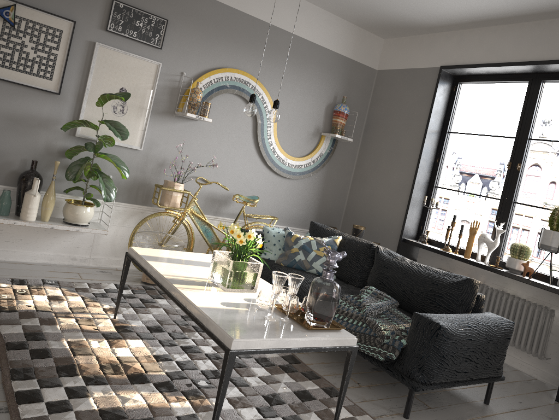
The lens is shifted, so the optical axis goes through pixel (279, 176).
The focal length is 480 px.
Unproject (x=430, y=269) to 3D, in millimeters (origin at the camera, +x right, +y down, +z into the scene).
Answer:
(1104, 675, 3533)

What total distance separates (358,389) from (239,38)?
10.9ft

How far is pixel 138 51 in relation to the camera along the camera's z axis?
167 inches

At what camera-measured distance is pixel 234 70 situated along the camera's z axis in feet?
15.5

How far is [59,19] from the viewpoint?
12.6 feet

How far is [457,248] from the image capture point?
15.3 ft

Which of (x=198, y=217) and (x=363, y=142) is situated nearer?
(x=198, y=217)

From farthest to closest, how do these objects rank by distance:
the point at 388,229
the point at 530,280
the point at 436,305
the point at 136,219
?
the point at 388,229 > the point at 136,219 > the point at 530,280 > the point at 436,305

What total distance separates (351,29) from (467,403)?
156 inches

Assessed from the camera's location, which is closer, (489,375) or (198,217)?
(489,375)

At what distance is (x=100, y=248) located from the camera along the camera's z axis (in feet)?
14.1

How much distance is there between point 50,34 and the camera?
3821 mm

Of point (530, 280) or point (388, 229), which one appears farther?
point (388, 229)

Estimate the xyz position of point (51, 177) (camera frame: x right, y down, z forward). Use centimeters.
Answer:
(-189, 0, 399)

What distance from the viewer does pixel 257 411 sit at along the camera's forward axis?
242cm

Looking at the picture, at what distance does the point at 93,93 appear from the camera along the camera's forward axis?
4.06m

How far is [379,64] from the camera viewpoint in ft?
19.0

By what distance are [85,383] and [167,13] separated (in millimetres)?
3162

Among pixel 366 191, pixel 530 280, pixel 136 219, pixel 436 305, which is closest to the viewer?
pixel 436 305

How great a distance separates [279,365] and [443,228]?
40212 mm

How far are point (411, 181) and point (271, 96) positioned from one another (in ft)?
5.68

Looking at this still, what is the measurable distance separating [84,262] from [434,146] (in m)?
3.61

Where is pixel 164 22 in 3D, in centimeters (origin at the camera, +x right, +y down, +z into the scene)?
(-103, -137, 430)
